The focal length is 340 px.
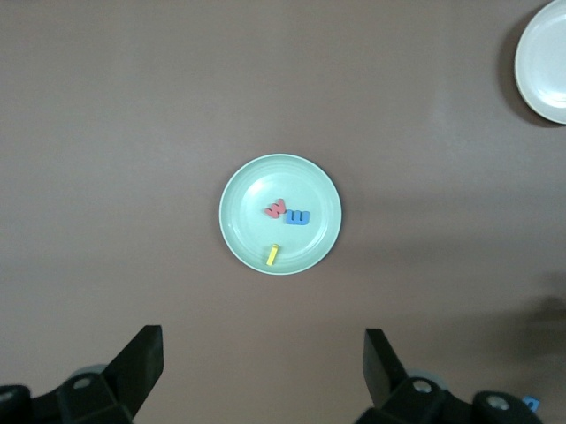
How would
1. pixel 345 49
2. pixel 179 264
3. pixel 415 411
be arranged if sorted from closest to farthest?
pixel 415 411 < pixel 345 49 < pixel 179 264

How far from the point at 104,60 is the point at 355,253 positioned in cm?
52.9

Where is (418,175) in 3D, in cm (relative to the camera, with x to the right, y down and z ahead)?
(22.5, -6.8, 57.8)

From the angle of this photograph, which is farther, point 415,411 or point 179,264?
point 179,264

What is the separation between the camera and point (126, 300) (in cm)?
60.3

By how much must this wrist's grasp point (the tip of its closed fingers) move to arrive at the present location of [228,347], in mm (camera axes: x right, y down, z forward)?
(-92, 174, 448)

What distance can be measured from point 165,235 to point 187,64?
0.946 feet

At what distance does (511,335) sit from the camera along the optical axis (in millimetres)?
609

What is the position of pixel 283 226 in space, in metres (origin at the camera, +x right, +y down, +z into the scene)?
(-0.004, 0.018, 0.582)

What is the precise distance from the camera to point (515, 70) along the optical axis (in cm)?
54.0

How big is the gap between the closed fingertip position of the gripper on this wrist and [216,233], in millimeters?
440

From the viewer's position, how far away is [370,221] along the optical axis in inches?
23.11

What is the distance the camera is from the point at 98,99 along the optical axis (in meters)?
0.566

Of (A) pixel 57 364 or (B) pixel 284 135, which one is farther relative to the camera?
(A) pixel 57 364

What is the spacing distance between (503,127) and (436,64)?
0.156 m

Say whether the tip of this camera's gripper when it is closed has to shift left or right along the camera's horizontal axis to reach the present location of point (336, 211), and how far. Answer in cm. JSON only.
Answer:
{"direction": "right", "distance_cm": 9.4}

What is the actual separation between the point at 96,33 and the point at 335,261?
54.8 centimetres

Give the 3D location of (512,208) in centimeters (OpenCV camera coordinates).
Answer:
(39.0, -1.2, 58.5)

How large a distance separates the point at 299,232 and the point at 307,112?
0.201 meters

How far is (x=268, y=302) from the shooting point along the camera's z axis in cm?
60.3

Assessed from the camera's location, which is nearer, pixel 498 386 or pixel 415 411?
pixel 415 411

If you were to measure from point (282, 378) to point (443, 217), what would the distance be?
0.403m

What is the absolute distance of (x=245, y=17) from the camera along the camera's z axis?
0.552 metres

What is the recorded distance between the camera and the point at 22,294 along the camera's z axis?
1.976 ft

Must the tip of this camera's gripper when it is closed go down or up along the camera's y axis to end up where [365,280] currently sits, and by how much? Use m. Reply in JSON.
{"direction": "down", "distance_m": 0.051}

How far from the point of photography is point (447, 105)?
56.6 cm

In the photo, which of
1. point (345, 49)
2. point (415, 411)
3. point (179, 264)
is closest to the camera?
point (415, 411)
